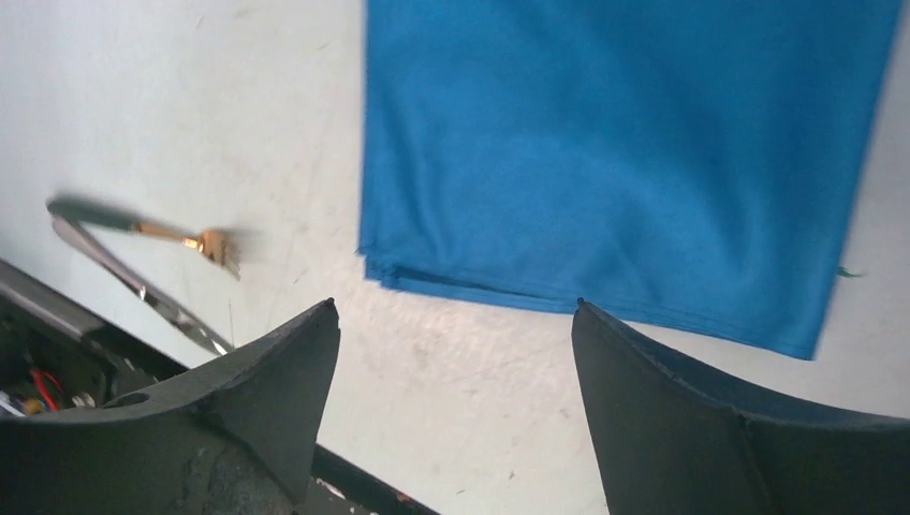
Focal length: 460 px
Query: Robot hand: nearer to the cloth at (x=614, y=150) or to the fork at (x=77, y=209)?
Result: The cloth
